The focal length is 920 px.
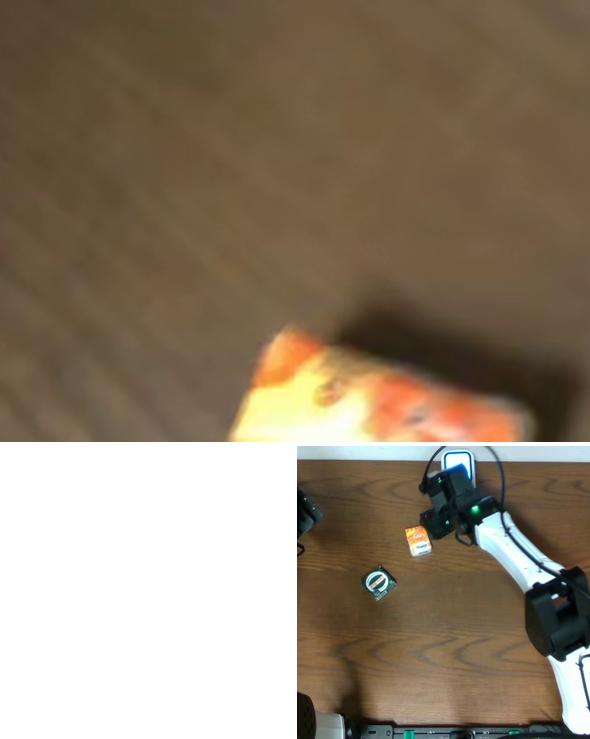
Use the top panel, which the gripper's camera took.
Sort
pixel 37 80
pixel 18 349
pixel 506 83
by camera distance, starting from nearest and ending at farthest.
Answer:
pixel 506 83, pixel 18 349, pixel 37 80

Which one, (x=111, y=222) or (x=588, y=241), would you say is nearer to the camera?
(x=588, y=241)

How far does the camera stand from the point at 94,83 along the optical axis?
9.84 inches

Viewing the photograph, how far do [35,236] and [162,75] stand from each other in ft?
0.163

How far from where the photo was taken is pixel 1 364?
0.234 meters

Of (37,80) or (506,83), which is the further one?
(37,80)

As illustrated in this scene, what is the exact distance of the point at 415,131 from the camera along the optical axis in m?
0.216

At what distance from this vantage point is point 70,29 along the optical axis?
0.258m

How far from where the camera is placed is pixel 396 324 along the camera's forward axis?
0.204m

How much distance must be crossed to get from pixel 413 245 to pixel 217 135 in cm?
5.7

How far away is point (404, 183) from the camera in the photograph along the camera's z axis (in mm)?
214

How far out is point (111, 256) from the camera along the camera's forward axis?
23.3cm

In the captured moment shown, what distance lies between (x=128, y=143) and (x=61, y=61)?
0.102ft

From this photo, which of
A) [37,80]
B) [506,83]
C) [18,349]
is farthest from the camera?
[37,80]

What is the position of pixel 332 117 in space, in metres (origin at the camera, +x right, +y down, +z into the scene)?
(0.010, -0.024, 0.225)

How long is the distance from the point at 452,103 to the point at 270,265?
56 mm

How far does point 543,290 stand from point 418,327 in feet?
0.094

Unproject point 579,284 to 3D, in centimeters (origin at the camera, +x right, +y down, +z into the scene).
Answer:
(6.1, 1.3, 19.2)

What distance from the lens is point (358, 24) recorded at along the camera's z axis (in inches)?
9.07

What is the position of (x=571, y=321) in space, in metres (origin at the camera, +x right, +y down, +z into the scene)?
(0.059, 0.021, 0.190)

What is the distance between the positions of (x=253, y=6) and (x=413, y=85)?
47mm

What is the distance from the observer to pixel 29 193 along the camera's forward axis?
0.246 metres

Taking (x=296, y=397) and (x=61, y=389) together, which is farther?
(x=61, y=389)
